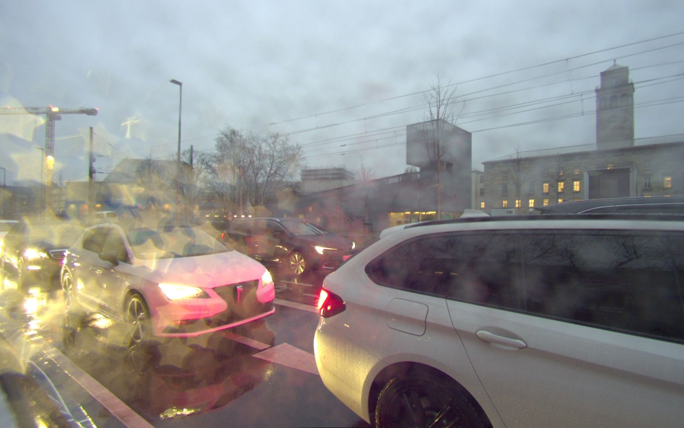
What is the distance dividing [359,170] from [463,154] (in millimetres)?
26702

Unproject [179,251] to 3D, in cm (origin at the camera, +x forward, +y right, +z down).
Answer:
(599, -265, 63)

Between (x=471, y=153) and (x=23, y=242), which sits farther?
(x=471, y=153)

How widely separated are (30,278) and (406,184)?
132 feet

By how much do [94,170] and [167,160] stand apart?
41.5 metres

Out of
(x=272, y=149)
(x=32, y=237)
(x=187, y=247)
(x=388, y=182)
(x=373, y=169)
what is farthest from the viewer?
(x=272, y=149)

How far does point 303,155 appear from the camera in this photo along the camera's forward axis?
3098 inches

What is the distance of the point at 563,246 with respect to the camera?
175 cm

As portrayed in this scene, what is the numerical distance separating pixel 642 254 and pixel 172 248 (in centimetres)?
599

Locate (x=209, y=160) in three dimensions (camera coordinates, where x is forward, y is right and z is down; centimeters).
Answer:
(6619, -2366, -942)

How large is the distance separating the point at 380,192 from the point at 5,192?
177ft

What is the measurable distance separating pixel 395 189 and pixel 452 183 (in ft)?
23.7

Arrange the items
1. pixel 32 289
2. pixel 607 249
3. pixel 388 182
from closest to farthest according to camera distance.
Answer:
pixel 607 249, pixel 32 289, pixel 388 182

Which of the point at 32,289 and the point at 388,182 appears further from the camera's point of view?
the point at 388,182

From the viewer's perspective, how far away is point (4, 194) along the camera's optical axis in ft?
159

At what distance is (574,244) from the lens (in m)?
1.73

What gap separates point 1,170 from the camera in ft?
167

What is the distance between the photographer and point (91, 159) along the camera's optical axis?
110 feet

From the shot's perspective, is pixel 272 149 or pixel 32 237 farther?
pixel 272 149

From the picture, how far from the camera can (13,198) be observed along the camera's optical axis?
4906cm

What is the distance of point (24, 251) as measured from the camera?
29.0 ft

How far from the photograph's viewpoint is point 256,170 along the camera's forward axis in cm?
7102

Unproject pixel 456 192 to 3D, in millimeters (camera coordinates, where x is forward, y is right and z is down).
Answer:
(45332, 15221, -2557)
